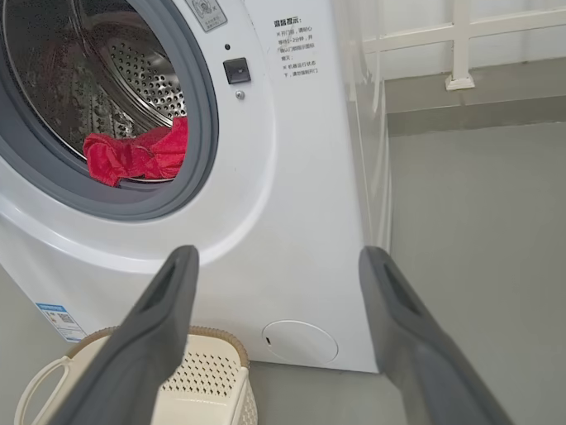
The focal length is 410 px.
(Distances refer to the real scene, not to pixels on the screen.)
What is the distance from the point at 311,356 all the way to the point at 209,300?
156mm

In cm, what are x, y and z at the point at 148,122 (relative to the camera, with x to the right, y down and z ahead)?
(-22.0, -14.7, 64.6)

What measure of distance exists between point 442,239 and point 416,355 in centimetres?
71.9

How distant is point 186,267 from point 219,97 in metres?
0.300

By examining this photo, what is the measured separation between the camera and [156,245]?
0.516 m

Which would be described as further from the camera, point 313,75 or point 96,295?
point 96,295

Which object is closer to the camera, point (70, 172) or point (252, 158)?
point (252, 158)

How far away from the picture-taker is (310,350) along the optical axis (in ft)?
1.788

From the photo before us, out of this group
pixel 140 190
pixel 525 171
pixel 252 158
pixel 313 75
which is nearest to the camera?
pixel 313 75

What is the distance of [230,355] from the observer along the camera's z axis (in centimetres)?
51.1

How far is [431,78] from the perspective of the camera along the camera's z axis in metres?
1.092

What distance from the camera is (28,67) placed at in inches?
19.24

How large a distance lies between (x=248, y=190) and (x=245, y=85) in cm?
11.3

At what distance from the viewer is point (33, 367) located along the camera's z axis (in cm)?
70.9

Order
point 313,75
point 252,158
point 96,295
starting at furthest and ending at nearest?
point 96,295, point 252,158, point 313,75

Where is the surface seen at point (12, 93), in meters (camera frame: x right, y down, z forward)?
(-0.327, -0.144, 0.464)

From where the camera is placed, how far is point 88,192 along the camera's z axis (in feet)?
1.659

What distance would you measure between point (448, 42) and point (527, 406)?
835 millimetres

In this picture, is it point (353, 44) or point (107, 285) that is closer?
point (353, 44)

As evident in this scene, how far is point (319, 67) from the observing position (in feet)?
1.009

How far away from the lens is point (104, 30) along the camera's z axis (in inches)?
24.29

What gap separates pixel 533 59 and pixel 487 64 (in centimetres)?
11.9

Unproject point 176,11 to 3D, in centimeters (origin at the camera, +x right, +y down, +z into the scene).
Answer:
(-8.9, -16.8, 32.4)
